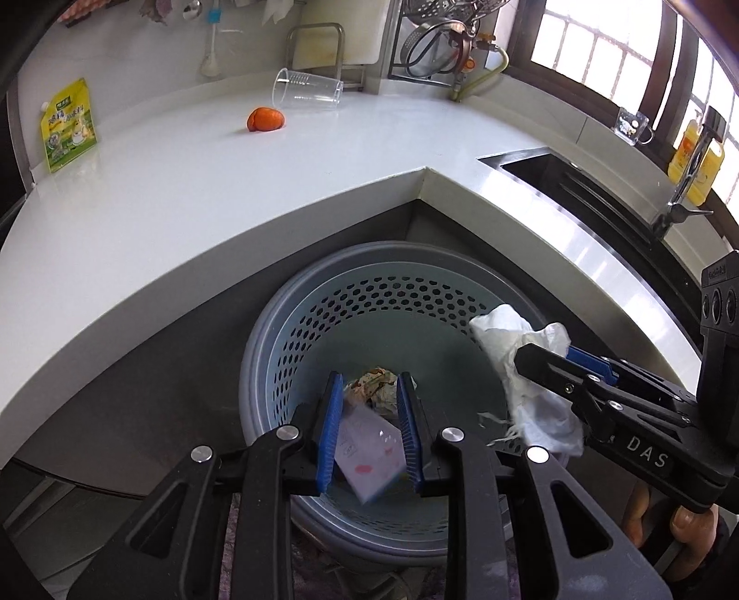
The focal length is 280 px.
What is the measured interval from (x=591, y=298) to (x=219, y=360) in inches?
12.36

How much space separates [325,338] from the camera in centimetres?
29.9

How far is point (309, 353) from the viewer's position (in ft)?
0.932

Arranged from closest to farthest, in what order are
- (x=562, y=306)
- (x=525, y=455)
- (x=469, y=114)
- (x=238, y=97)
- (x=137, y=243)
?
(x=525, y=455), (x=137, y=243), (x=562, y=306), (x=238, y=97), (x=469, y=114)

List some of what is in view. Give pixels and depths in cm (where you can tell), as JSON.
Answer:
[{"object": "orange peel", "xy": [264, 119], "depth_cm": 25.2}, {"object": "dark sink", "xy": [577, 189], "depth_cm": 47.2}, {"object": "pink-and-white plastic wrapper", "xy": [369, 443]}, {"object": "yellow-green pouch", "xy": [69, 124]}, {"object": "grey perforated trash basket", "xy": [323, 323], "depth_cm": 28.0}, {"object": "white counter", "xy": [184, 194], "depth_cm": 17.0}]

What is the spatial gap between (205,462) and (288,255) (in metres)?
0.156

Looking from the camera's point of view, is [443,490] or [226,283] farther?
[226,283]

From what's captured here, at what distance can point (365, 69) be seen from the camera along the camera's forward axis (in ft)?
1.512

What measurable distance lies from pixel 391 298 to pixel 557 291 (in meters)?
0.173

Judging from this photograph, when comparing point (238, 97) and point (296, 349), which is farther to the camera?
point (238, 97)

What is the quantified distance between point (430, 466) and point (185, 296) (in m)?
0.156

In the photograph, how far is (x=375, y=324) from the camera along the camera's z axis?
33.3 centimetres

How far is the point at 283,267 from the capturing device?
0.207 meters

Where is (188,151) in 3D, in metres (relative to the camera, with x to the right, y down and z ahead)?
(-0.196, -0.171, 0.224)

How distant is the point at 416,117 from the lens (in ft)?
1.255

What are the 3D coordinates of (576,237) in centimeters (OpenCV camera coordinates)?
(20.1, -6.9, 21.6)

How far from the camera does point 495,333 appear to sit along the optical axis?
173mm

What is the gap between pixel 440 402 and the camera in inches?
16.09
